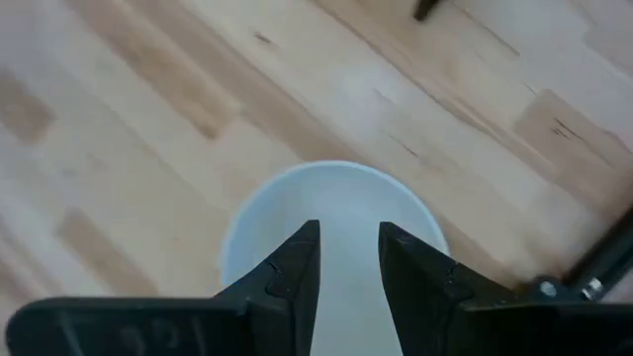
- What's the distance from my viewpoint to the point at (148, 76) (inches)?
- 11.8 in
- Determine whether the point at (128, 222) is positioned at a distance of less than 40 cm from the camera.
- yes
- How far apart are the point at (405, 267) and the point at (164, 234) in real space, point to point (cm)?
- 25.1 cm
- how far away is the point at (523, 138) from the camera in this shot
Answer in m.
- 0.251 m
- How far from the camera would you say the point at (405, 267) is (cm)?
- 7.9 cm
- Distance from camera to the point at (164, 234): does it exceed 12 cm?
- yes
